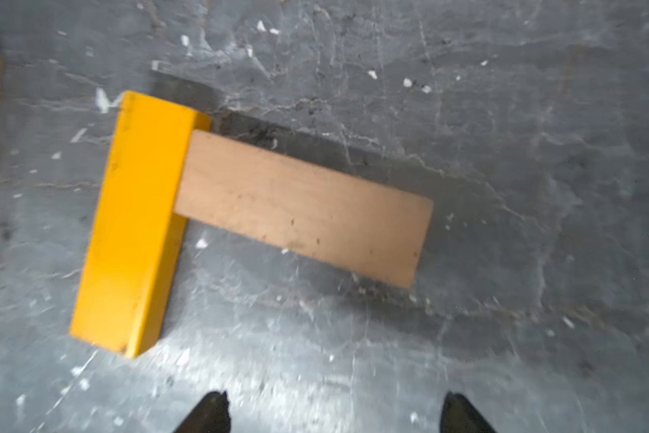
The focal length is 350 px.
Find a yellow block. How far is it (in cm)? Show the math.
Pixel: (136, 237)
Opposite edges: (108, 349), (169, 102)
Size in pixels = sqrt((169 - 108)**2 + (349 - 102)**2) = 254 px
Physical size ~ 9.0 cm
Distance from the camera = focal length * physical size / size in pixels = 350 * 9.0 / 254 = 12.4 cm
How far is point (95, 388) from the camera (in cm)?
15.2
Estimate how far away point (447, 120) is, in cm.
13.4
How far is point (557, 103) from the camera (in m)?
0.130
